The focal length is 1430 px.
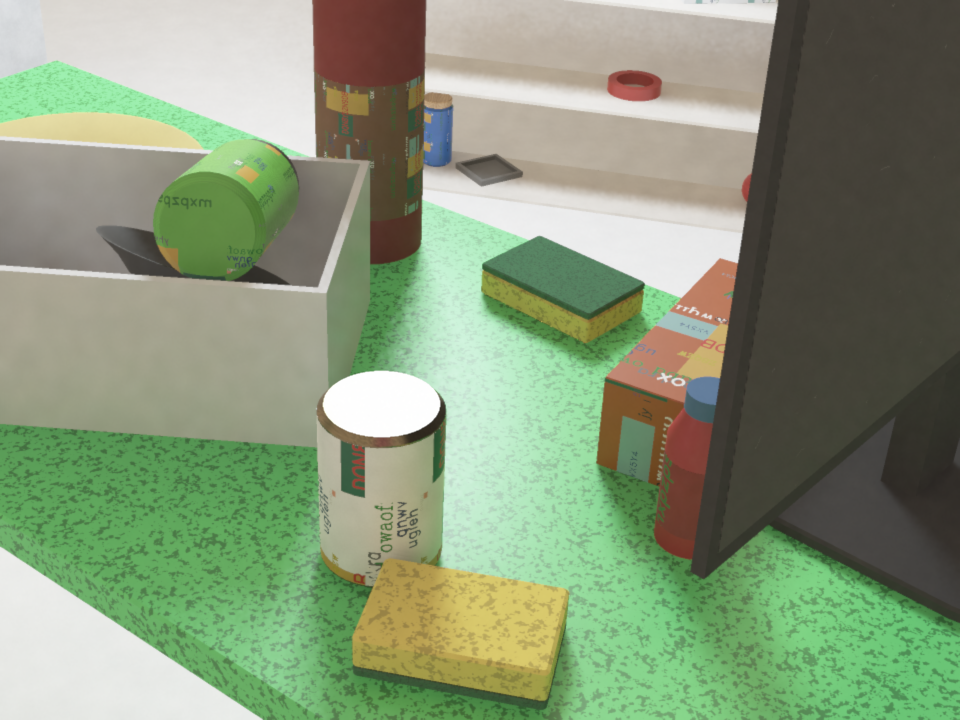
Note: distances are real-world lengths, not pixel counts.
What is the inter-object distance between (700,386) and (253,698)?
0.311 meters

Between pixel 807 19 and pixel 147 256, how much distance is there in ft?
2.042

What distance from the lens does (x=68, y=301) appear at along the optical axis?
915mm

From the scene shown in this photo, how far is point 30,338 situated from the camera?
3.058ft

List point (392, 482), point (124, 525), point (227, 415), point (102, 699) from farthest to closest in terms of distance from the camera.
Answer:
1. point (102, 699)
2. point (227, 415)
3. point (124, 525)
4. point (392, 482)

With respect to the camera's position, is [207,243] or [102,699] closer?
[207,243]

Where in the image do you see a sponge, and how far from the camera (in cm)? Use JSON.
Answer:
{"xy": [462, 633], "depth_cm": 77.6}

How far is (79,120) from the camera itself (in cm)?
136.0

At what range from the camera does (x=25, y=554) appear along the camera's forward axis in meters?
0.889

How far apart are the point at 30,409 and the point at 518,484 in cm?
33.2

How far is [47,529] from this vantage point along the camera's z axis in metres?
0.880

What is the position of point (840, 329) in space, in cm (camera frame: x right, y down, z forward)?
(17.2, -1.5, 68.5)

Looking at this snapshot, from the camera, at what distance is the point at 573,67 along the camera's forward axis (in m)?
3.640

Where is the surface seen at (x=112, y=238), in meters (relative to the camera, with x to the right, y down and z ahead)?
(-0.259, -0.086, 1.011)

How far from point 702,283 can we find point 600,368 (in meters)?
0.098

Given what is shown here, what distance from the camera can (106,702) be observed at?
175.6cm

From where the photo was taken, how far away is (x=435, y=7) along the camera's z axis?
3988 millimetres

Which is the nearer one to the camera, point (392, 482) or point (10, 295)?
point (392, 482)
